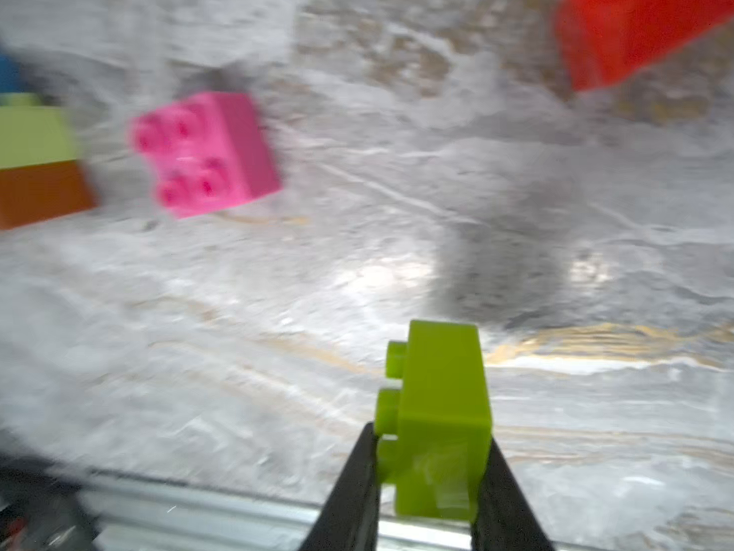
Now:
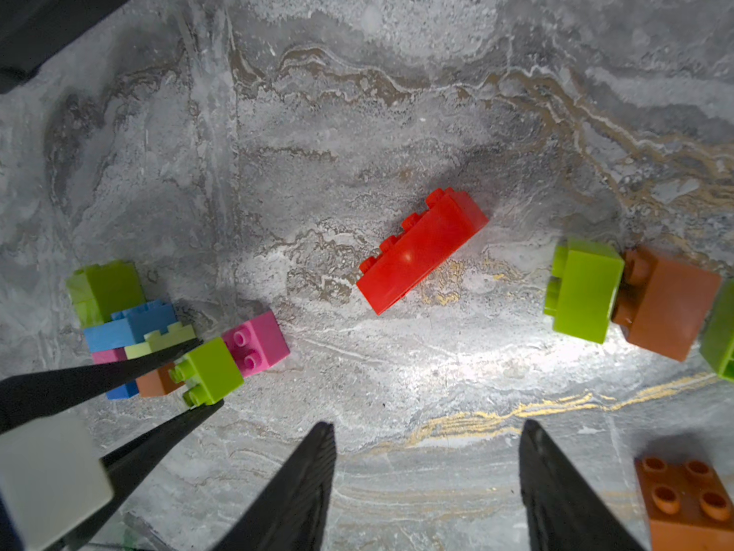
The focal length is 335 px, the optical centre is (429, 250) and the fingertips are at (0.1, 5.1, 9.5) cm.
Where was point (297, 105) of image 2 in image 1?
out of view
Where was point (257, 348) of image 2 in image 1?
[223, 158]
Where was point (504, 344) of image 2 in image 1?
out of view
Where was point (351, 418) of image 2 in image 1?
[388, 314]
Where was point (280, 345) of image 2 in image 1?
[263, 170]
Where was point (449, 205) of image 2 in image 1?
out of view
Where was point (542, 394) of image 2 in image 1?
out of view
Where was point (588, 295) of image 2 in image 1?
out of view
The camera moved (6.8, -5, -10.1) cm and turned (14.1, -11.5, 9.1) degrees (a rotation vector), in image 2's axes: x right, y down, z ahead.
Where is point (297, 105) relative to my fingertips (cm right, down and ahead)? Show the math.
Same point in image 1: out of view, so can't triangulate
Depth ~ 19.7 cm
Right of the camera ~ -7.7 cm
Down from the camera ~ -8.0 cm
Offset = (right, down, depth) - fingertips = (-7.7, -8.0, 19.7) - (0.1, 5.1, 9.5) = (-7.8, -13.1, 10.2) cm
Between the fingers? no
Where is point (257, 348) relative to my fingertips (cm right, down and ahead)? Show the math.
Same point in image 1: (223, 158)
Lens distortion: small, but non-square pixels can throw off triangulation
Depth ~ 21.7 cm
Right of the camera ~ -11.2 cm
Down from the camera ~ 5.9 cm
Offset = (right, down, depth) - fingertips = (-11.2, 5.9, 21.7) - (0.1, 5.1, 9.5) = (-11.3, 0.8, 12.2) cm
Between the fingers? no
